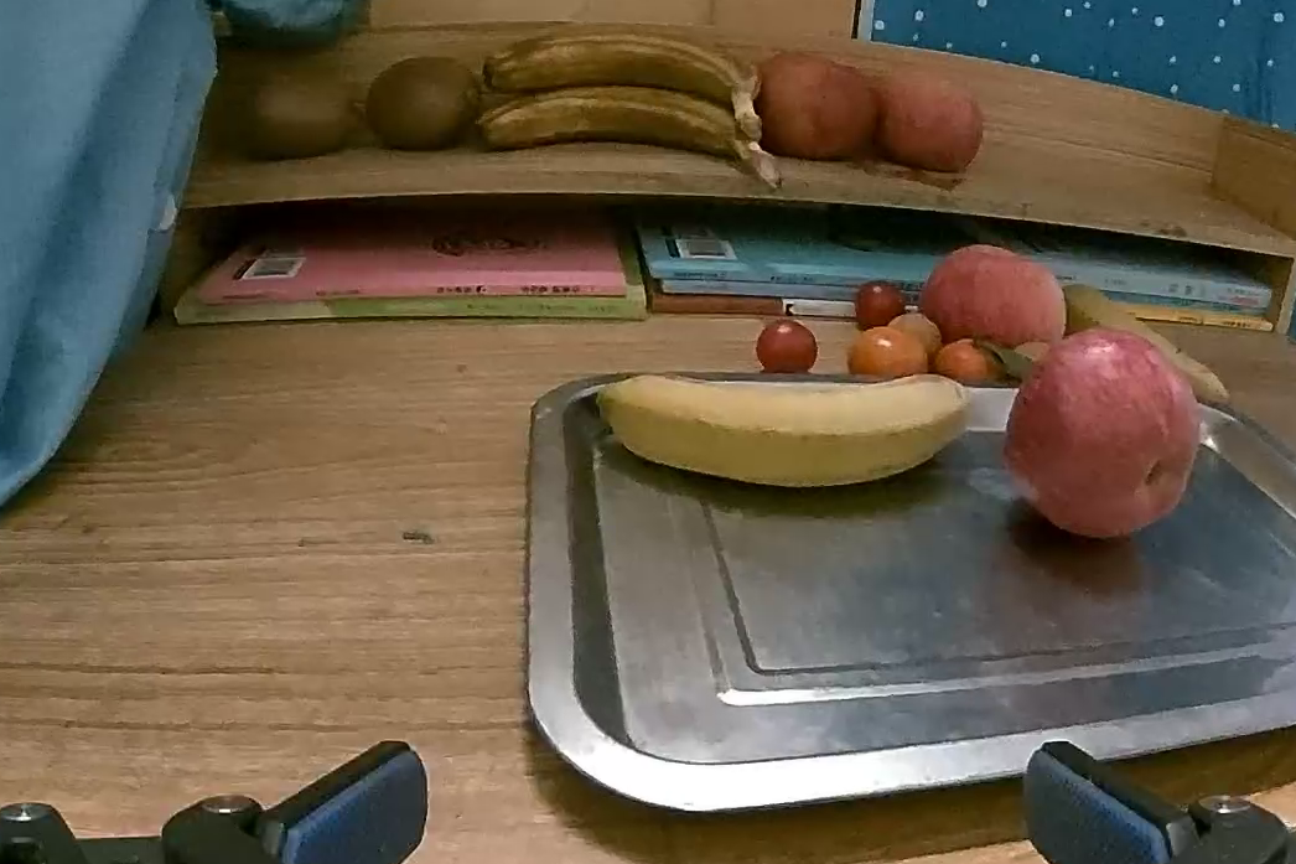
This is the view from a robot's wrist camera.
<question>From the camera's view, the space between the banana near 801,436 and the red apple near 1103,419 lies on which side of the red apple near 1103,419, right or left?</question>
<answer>left</answer>
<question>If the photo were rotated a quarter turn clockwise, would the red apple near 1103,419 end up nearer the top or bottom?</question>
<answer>bottom</answer>
